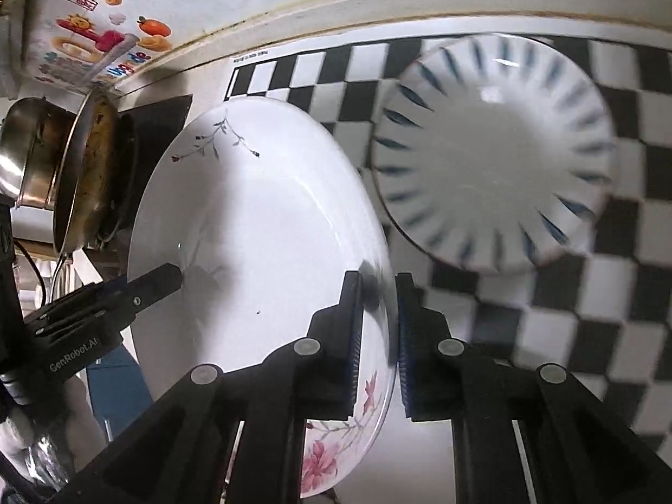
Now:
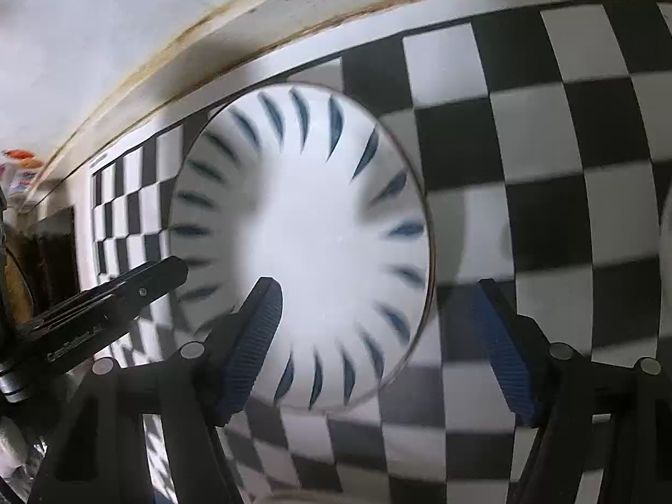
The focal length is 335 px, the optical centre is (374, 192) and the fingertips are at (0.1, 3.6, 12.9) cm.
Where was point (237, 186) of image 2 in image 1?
[456, 97]
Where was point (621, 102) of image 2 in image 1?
out of view
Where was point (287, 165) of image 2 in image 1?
[506, 93]
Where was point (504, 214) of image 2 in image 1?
[642, 160]
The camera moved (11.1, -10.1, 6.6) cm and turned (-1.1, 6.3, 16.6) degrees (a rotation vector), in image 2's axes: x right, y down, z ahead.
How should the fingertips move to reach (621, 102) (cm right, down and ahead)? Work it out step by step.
Match in image 1: out of view, so can't triangulate
Depth ≈ 14.1 cm
Right of the camera ≈ 13.5 cm
Down from the camera ≈ -5.0 cm
From the fingertips = (right, down, depth) - fingertips = (13.5, -5.0, 14.1) - (0.1, 3.6, 12.9) = (13.4, -8.6, 1.2) cm
Would the fingertips close on that exact spot? no
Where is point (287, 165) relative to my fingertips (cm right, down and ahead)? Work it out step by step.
Match in image 1: (506, 93)
Lens distortion: too large to triangulate
Depth ≈ 21.0 cm
Right of the camera ≈ -5.6 cm
Down from the camera ≈ -1.8 cm
From the fingertips = (right, down, depth) - fingertips = (-5.6, -1.8, 21.0) - (0.1, 3.6, 12.9) = (-5.7, -5.4, 8.1) cm
Would the fingertips close on that exact spot? no
